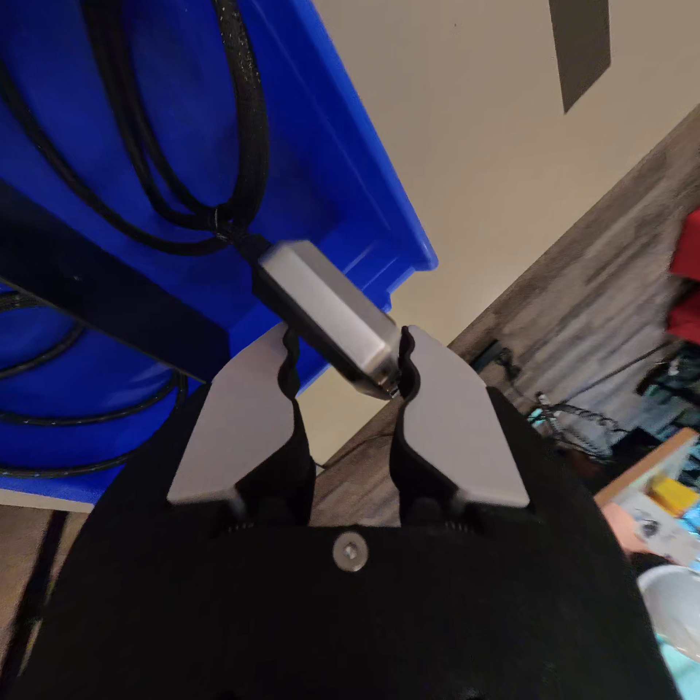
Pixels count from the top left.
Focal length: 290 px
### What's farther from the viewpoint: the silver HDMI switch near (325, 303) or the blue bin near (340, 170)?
blue bin

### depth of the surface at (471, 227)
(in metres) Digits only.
0.280

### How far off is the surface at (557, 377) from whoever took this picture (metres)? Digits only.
2.082

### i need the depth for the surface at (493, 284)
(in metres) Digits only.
0.331

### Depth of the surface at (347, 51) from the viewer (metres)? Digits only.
0.177

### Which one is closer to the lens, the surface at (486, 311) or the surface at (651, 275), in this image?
surface at (486, 311)

